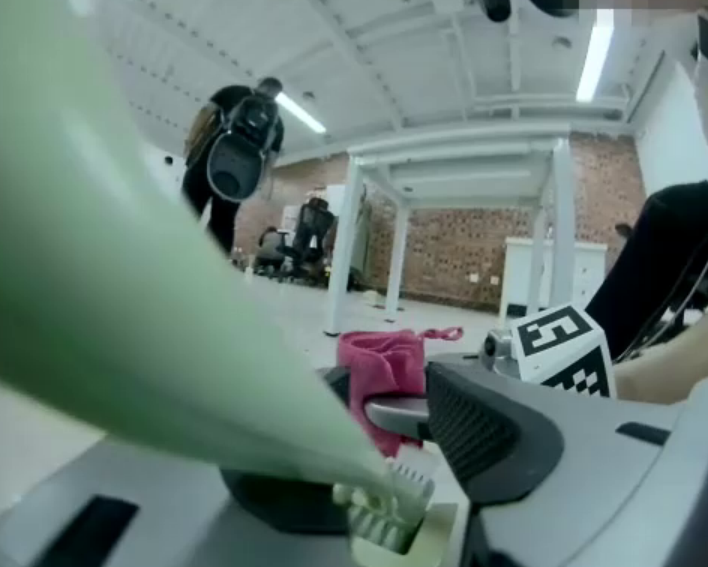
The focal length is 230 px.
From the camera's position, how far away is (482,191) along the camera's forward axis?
0.827 metres

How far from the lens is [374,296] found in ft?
7.325

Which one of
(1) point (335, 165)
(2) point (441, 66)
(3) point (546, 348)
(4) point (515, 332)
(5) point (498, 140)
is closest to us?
(3) point (546, 348)

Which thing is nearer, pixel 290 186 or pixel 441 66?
pixel 441 66

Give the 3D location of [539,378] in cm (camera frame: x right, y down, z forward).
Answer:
(11.5, 6.5, 11.4)

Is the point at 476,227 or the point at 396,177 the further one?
the point at 476,227

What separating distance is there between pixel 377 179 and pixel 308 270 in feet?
7.900

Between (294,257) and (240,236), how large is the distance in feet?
10.903

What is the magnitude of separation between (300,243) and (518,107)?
334.3cm

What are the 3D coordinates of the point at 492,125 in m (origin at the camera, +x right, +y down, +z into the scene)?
(1.851, -2.134, 2.282)

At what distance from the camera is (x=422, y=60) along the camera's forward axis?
1886 mm

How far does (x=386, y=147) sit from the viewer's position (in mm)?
748

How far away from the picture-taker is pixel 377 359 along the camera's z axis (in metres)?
0.178

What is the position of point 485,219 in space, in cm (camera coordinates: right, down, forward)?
(160.6, -76.5, 243.2)

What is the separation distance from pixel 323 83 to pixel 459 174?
10.811 feet

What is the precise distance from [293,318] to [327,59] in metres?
3.189

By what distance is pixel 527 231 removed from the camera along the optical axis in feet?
7.057

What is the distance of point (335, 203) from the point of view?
3170 millimetres

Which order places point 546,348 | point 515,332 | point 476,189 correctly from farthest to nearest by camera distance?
point 476,189 > point 515,332 > point 546,348

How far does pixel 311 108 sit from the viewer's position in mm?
3217

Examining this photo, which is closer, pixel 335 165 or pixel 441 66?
pixel 441 66

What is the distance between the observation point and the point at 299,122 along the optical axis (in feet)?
11.811

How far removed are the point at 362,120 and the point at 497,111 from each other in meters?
2.228
